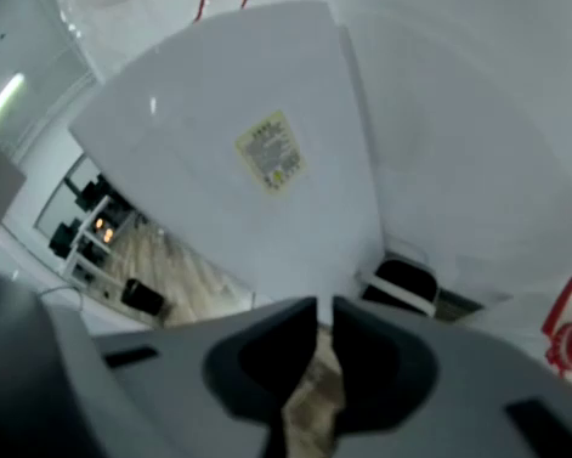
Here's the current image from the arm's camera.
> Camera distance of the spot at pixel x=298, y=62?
about 135 mm
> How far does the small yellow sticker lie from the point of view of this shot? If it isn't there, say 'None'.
about 159 mm
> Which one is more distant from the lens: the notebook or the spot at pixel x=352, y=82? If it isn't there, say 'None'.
None
